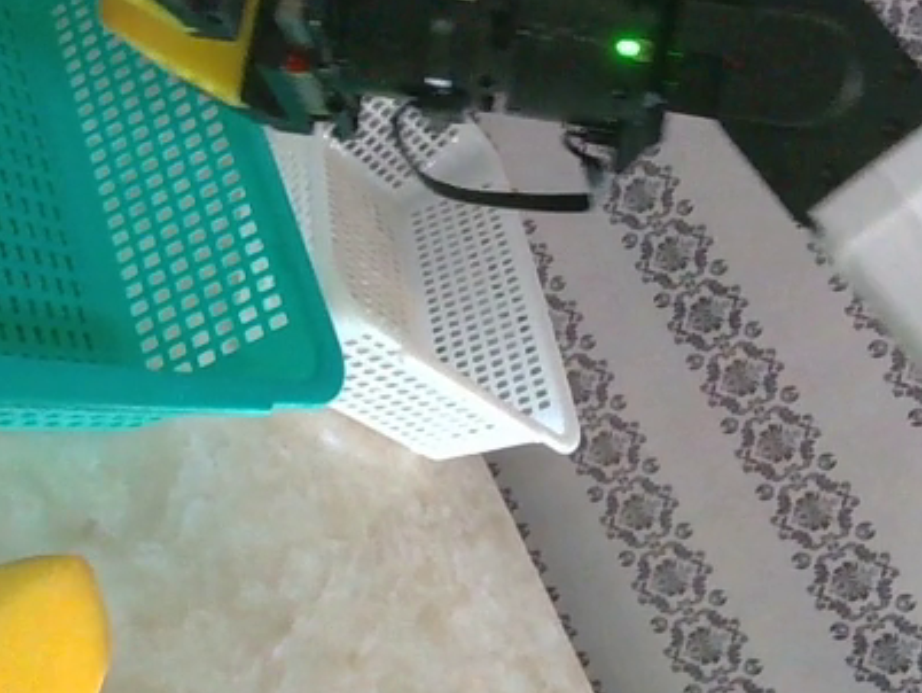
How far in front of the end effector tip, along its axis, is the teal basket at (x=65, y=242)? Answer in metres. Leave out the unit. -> 0.348
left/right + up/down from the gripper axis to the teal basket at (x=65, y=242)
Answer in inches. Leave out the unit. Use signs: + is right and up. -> -9.8, -4.4
